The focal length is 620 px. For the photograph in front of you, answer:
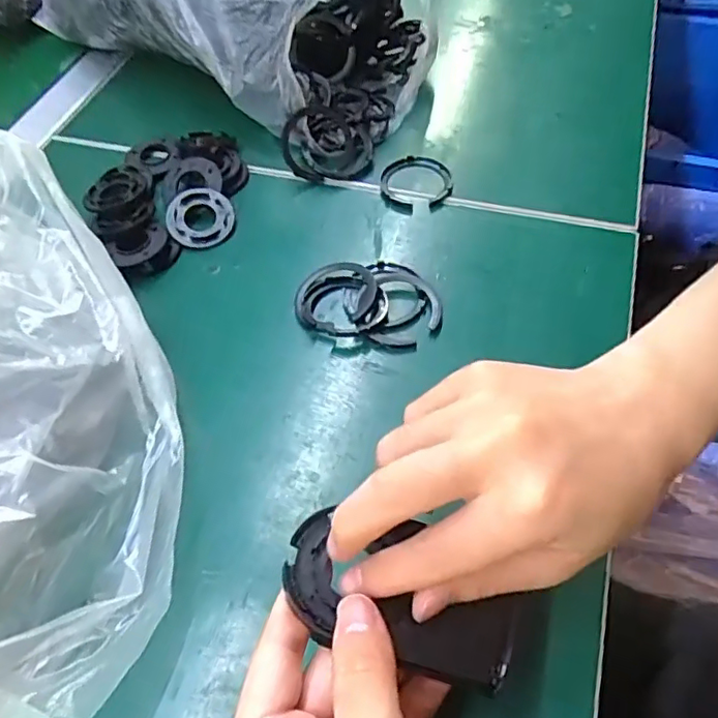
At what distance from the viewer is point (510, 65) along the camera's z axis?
512mm

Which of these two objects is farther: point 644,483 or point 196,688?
point 196,688

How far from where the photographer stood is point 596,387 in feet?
0.803

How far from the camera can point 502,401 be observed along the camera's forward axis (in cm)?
22.6

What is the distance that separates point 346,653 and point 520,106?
1.350 ft

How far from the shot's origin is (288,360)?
0.359 metres

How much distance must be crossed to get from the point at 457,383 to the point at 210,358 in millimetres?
164

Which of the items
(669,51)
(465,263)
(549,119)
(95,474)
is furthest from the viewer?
(669,51)

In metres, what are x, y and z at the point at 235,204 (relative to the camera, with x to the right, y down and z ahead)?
(-0.087, -0.109, 0.434)

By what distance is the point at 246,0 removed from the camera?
0.412 meters

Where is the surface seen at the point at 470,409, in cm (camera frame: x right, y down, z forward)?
(4.1, 1.9, 23.0)

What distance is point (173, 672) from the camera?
0.266 meters

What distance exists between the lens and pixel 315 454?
32.2 centimetres

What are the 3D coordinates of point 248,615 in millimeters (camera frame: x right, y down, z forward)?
(-50, 115, 277)

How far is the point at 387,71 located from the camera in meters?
0.505

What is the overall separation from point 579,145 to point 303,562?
387 millimetres

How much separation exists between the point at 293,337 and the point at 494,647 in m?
0.199

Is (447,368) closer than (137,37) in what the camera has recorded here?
Yes

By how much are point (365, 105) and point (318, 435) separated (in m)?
0.271

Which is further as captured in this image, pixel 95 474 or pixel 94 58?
pixel 94 58

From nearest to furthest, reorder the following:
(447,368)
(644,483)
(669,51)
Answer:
(644,483) < (447,368) < (669,51)

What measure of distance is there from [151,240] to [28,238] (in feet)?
0.250

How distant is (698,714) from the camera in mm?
363
